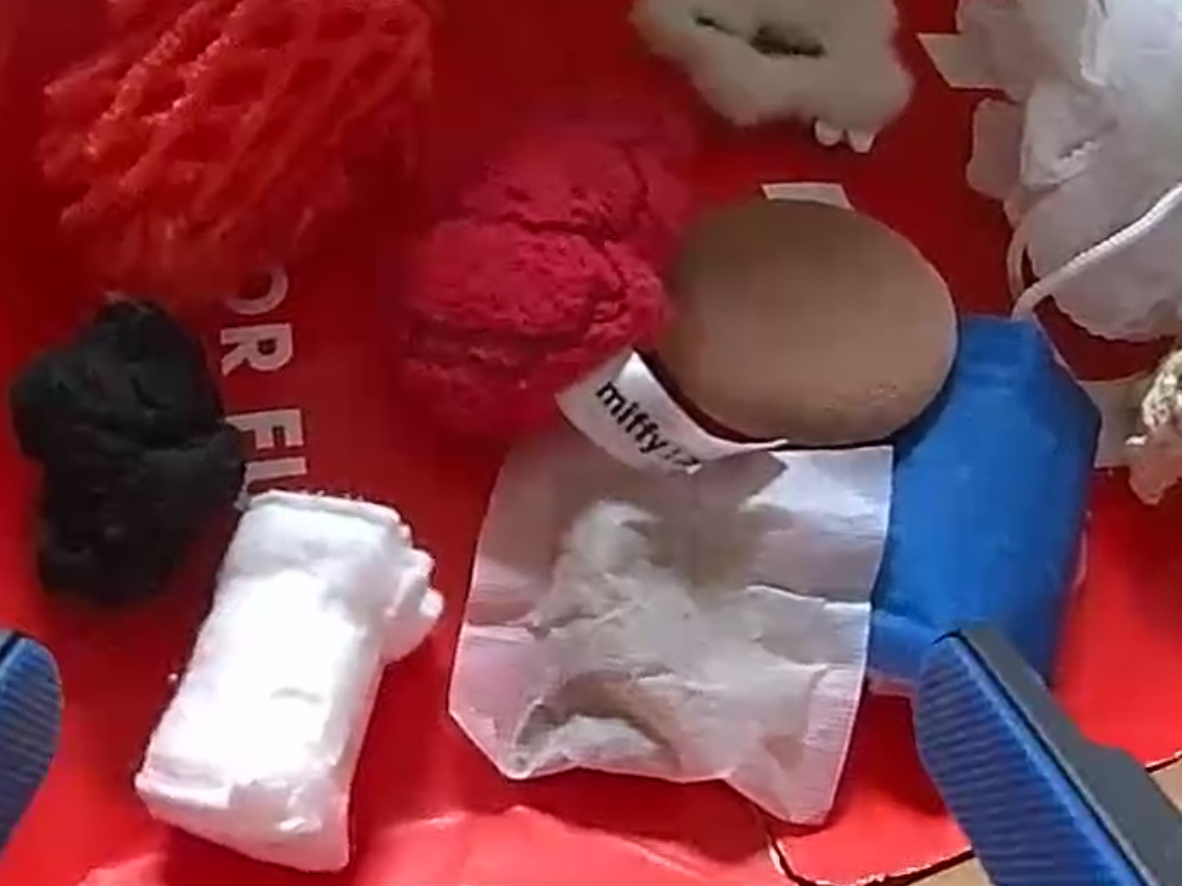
Input: will need to grip the white cloth at (326,588), how wide is it
Use millimetres. Answer in JSON.
Output: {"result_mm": 23}
Input: what is distance of the white cloth at (326,588) to the camera
Use millimetres. Answer in JSON.
Output: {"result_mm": 126}
